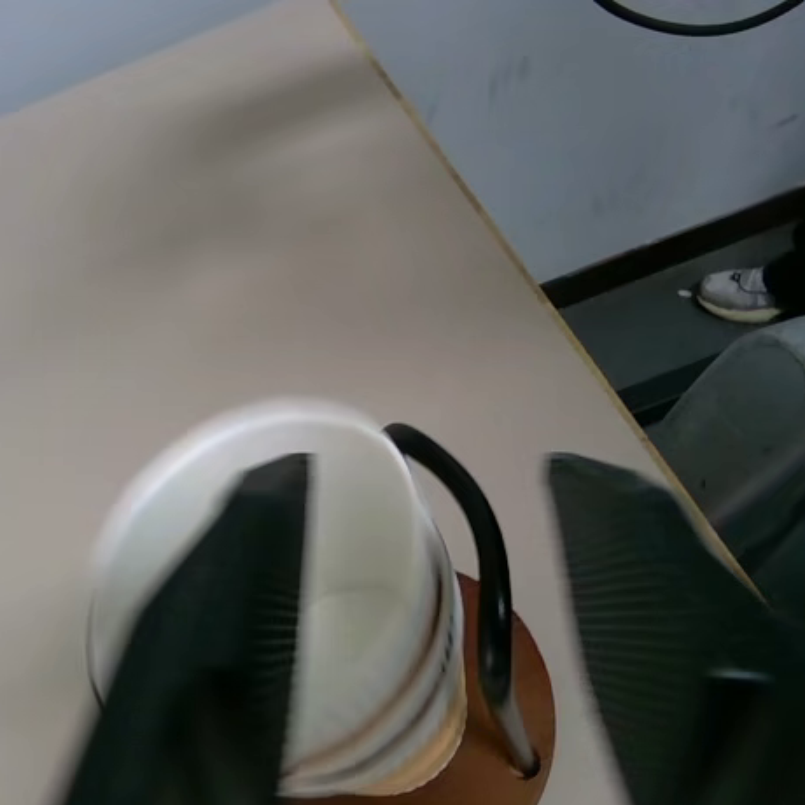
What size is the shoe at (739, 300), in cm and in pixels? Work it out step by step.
Actual size ≈ 9.2 cm
Edges: (739, 270), (739, 321)
Apparent size = 321 - 270 = 51 px
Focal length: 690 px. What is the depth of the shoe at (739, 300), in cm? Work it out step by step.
Depth = focal length × actual size / apparent size = 690 × 9.2 / 51 = 124.5 cm
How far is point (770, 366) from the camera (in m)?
0.391
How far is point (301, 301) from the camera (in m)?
0.367
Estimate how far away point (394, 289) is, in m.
0.357
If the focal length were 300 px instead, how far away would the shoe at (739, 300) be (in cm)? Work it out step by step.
Depth = focal length × actual size / apparent size = 300 × 9.2 / 51 = 54.1 cm
